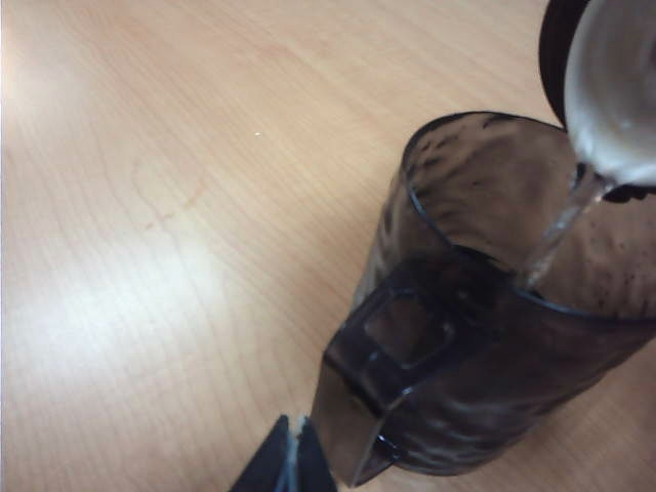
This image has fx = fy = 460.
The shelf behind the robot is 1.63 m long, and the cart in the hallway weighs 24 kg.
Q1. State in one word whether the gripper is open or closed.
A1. Closed

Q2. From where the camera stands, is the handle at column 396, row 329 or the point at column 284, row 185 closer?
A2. The handle at column 396, row 329.

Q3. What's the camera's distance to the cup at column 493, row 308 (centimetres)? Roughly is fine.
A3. 10 cm.

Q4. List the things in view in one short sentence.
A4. A dark see-through mug, a pale-lipped container pouring clear liquid, the gripper tips and a wood-grain table are in view.

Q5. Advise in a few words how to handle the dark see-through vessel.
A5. Keep it upright and steady.

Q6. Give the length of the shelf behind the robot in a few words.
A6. 1.63 m long

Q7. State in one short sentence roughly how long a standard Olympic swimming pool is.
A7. A standard Olympic swimming pool is 50 metres long.

